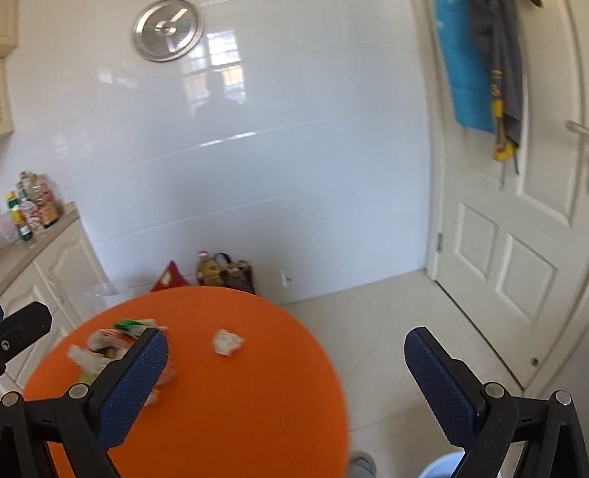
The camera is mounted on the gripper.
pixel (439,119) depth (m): 1.05
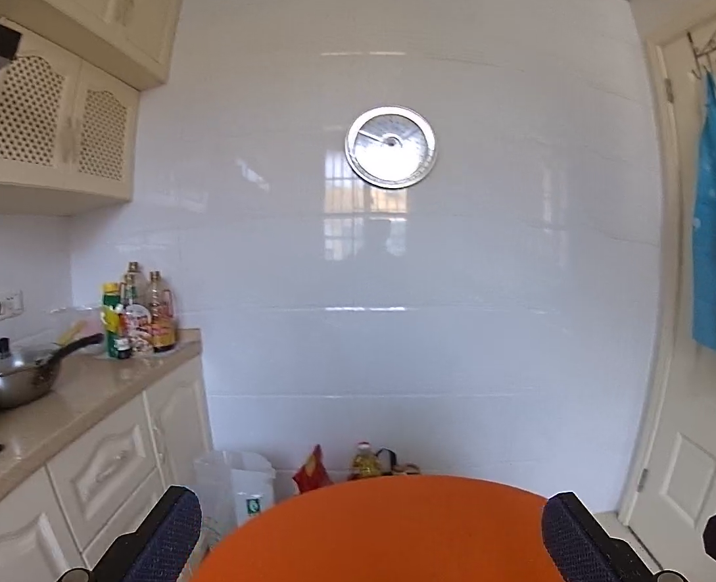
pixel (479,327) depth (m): 1.42
